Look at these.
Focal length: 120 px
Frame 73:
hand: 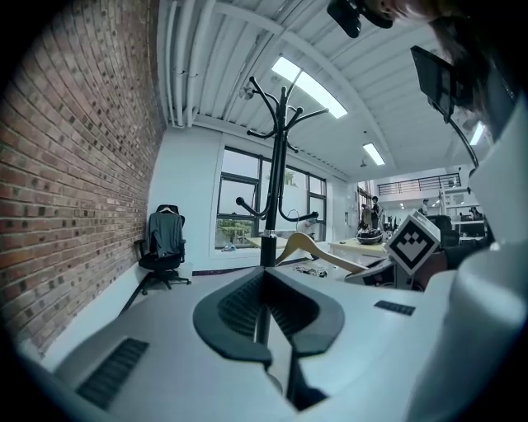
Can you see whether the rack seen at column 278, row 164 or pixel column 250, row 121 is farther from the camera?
pixel column 250, row 121

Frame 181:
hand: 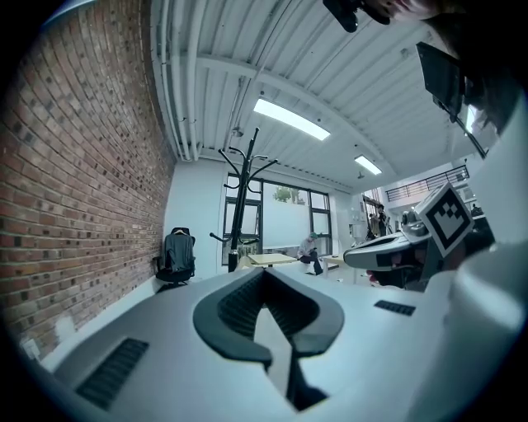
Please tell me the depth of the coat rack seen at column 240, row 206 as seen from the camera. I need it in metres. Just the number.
0.7

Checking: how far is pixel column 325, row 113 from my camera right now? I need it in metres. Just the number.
1.4

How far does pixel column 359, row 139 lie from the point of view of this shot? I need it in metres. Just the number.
1.7

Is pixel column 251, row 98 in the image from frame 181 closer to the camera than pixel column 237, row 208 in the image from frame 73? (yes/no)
yes

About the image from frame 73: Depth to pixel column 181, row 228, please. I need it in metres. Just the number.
1.6

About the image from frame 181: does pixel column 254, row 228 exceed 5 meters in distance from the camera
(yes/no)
no

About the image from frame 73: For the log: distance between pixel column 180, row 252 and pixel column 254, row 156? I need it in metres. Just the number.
2.4

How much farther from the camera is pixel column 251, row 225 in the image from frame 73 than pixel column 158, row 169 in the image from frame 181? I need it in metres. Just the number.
1.3

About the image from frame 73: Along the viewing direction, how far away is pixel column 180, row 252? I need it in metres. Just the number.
1.5

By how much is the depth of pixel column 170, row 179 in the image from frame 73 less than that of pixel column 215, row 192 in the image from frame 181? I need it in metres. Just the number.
0.8

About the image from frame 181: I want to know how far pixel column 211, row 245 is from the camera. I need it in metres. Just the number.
2.2

